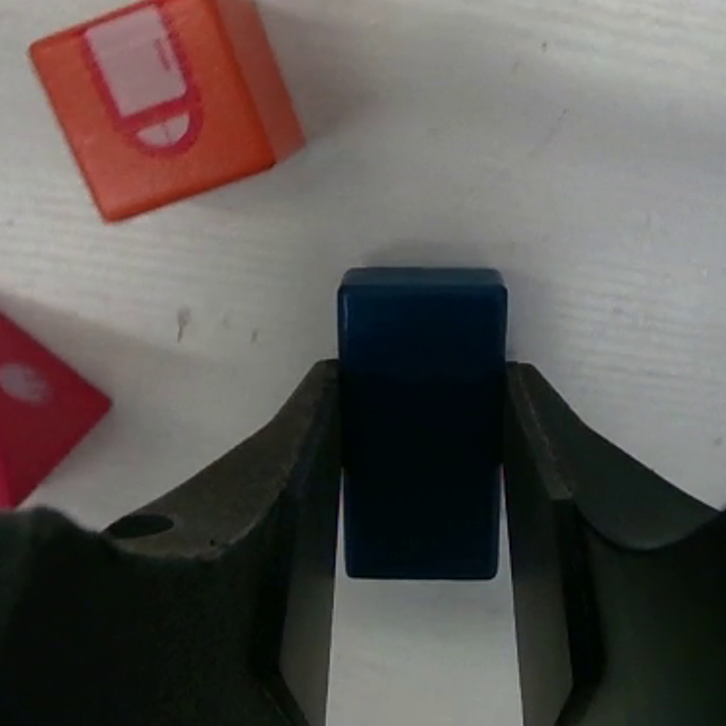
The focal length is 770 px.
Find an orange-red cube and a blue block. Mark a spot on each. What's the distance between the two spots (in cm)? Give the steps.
Orange-red cube: pixel (168, 92), depth ≈ 11.4 cm
Blue block: pixel (424, 330), depth ≈ 13.3 cm
Offset in the image plane ≈ 5.3 cm
Depth offset = 13.3 - 11.4 = 1.9 cm
Straight-line distance = sqrt(offset in the image plane^2 + depth offset^2) = sqrt(5.3^2 + 1.9^2) = 5.6 cm
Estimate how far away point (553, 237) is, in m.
0.148
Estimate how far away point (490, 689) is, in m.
0.176
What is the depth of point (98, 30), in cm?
11.2
